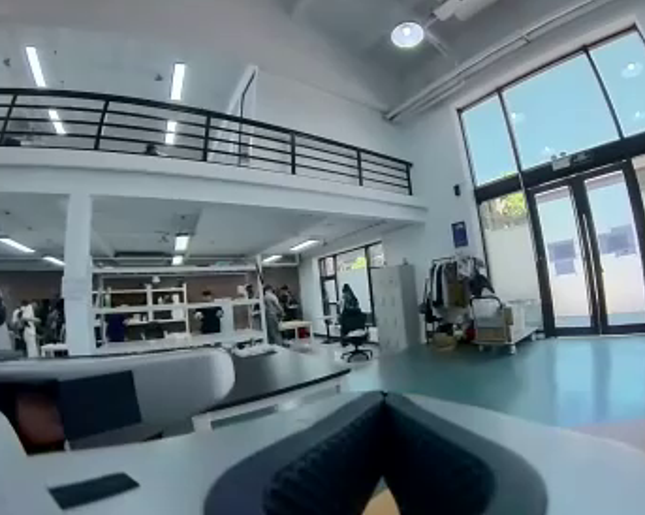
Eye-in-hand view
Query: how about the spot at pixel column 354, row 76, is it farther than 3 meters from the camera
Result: Yep.
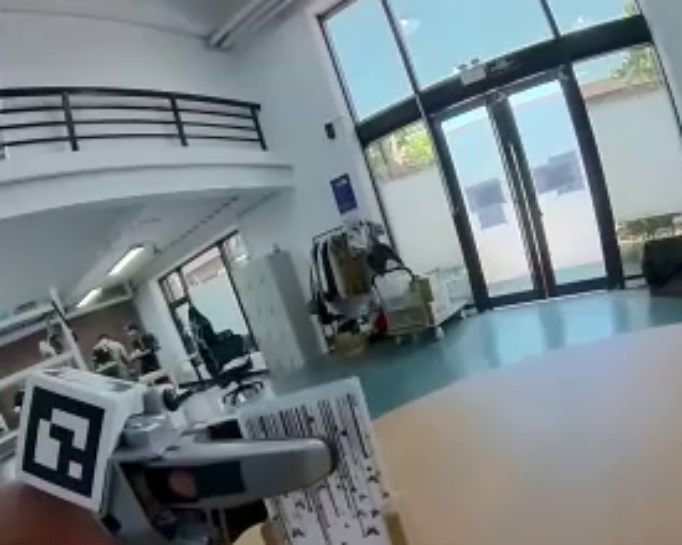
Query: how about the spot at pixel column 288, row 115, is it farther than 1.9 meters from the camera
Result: Yep.
